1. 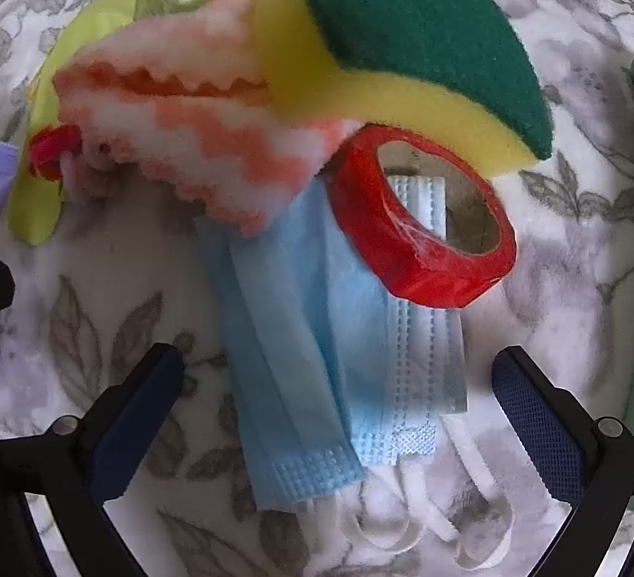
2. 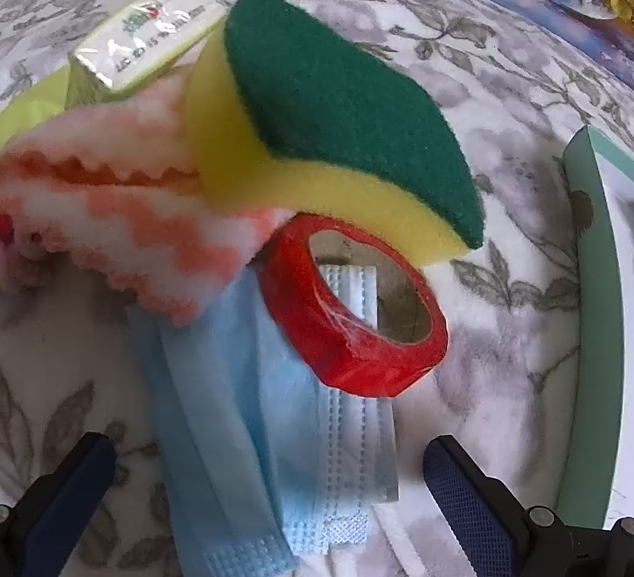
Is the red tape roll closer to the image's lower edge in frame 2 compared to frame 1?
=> Yes.
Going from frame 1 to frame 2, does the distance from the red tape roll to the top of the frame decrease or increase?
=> Increase.
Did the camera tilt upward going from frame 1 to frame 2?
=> Yes.
